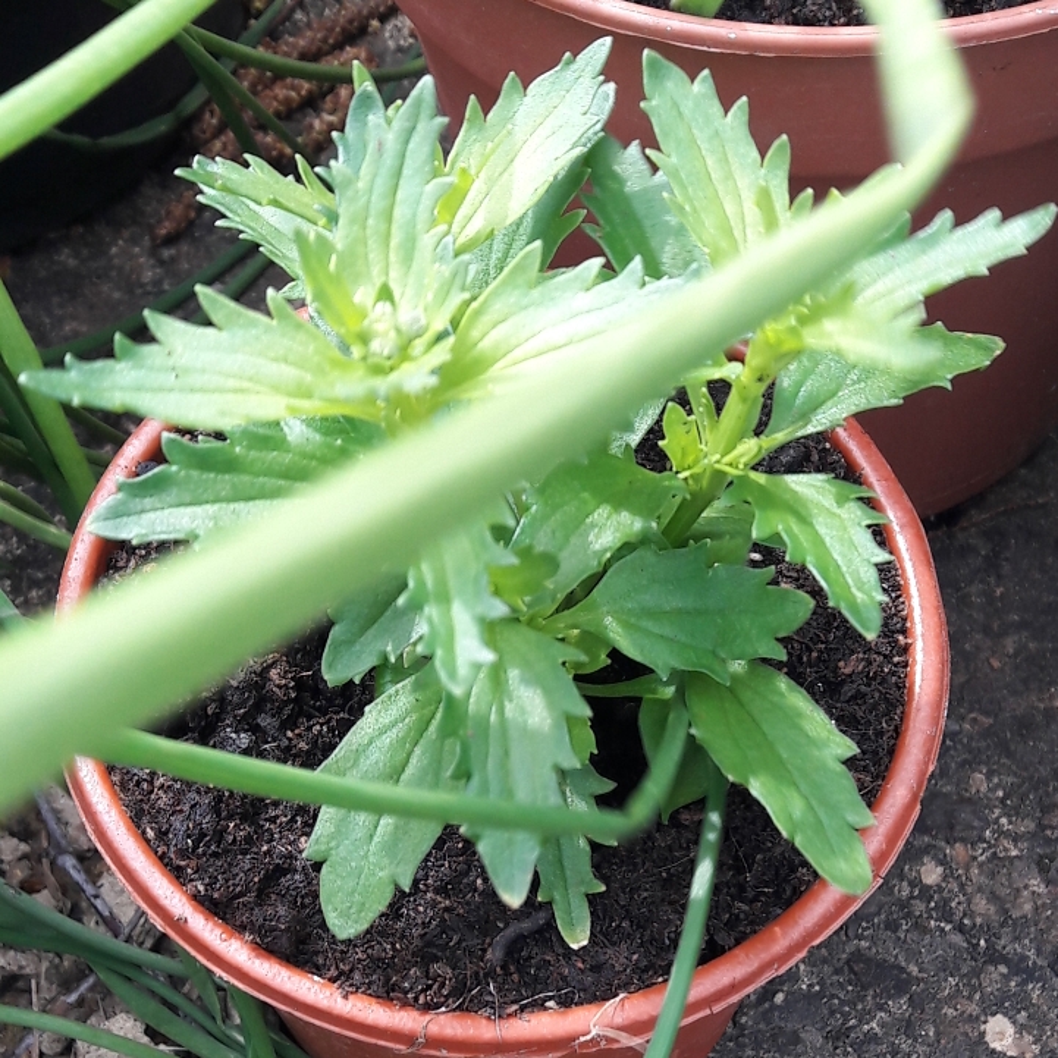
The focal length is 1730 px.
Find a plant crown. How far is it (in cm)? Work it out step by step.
Position in the image: (581, 526)
Edges: (361, 71), (838, 885)
Apparent span = sqrt((838 - 361)**2 + (885 - 71)**2) = 943 px
Actual span ~ 15.2 cm
Distance from the camera = focal length * actual span / apparent span = 1730 * 15.2 / 943 = 27.9 cm
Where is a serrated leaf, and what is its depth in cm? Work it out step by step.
Position in the image: (232, 373)
Edges: (27, 373), (432, 373)
Apparent span = 432 - 27 = 405 px
Actual span ~ 5.9 cm
Distance from the camera = focal length * actual span / apparent span = 1730 * 5.9 / 405 = 25.2 cm
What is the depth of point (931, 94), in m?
0.191
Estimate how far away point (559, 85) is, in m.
0.284
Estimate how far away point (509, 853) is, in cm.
26.4
